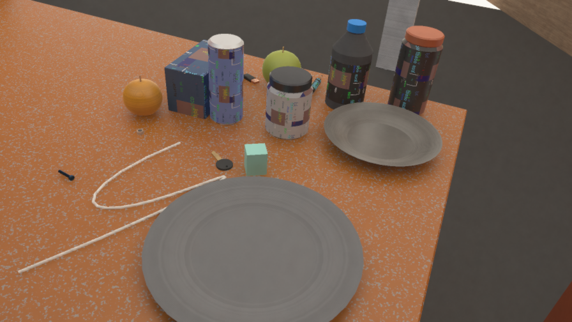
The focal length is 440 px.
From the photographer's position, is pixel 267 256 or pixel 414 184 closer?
pixel 267 256

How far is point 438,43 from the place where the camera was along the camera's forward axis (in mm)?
696

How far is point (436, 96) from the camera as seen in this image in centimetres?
276.5

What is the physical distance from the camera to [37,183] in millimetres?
566

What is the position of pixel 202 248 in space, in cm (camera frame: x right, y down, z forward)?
(-9.4, 9.8, 49.2)

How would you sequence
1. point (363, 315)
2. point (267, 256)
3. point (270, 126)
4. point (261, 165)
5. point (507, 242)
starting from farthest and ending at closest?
1. point (507, 242)
2. point (270, 126)
3. point (261, 165)
4. point (267, 256)
5. point (363, 315)

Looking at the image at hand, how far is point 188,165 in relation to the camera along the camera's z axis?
24.36 inches

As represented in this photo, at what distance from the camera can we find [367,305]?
45.2 cm

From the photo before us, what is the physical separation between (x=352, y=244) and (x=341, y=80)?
0.33 metres

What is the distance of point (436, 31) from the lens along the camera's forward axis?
0.72 metres

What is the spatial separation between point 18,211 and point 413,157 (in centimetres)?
52.8

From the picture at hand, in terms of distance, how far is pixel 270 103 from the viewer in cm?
65.8

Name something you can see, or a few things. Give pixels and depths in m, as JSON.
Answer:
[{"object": "bottle", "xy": [349, 66], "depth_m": 0.721}, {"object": "plate", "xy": [383, 134], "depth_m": 0.713}, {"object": "jar", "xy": [416, 68], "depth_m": 0.715}]

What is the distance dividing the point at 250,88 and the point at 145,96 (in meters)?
0.21

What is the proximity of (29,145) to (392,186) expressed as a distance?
517 mm

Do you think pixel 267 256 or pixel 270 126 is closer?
pixel 267 256

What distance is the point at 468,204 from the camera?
1.94 m

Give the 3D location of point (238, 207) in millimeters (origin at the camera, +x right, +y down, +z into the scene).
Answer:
(-59, 58, 549)
